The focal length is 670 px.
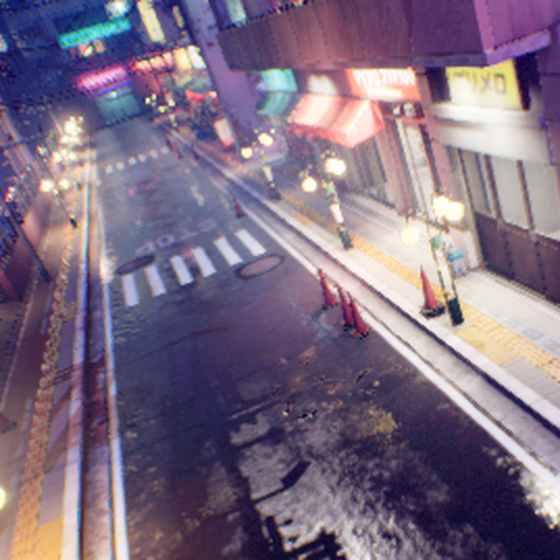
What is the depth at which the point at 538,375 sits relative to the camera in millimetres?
9008

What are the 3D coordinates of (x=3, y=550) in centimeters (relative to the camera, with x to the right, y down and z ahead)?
(-385, 392, 1002)

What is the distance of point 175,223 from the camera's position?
2671 centimetres

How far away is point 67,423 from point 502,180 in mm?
9518

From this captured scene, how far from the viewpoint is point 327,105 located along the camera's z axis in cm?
1815

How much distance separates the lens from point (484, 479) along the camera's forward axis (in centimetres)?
781

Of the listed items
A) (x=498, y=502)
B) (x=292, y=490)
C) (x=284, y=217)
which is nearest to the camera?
(x=498, y=502)

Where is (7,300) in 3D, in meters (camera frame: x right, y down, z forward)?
(-7.97, 0.80, 22.03)

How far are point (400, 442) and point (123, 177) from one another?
35611 millimetres

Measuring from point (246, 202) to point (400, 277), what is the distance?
12861mm

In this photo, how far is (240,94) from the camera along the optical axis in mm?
36133

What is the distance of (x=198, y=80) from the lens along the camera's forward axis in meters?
41.7

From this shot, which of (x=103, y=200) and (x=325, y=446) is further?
(x=103, y=200)

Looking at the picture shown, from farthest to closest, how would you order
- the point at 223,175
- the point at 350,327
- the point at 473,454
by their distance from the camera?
the point at 223,175
the point at 350,327
the point at 473,454

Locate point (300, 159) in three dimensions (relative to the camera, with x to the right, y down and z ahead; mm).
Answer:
(954, -4208, 24722)

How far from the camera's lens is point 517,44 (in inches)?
314

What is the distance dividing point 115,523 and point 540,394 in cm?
639

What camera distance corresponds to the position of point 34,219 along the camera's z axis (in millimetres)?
31292

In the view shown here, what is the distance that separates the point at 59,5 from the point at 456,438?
81.0m

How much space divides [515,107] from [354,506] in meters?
5.98

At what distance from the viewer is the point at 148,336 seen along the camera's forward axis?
1661 cm

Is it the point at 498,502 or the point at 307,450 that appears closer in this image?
the point at 498,502

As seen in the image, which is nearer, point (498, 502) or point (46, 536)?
point (498, 502)
